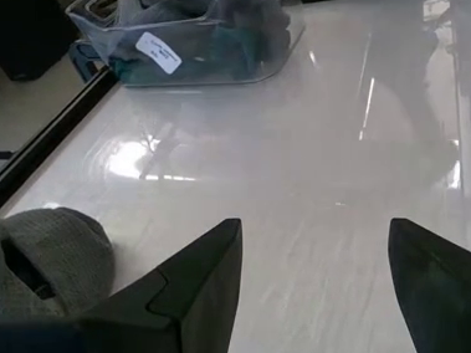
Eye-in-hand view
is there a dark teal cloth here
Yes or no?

yes

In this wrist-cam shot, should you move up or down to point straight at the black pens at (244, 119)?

not in the image

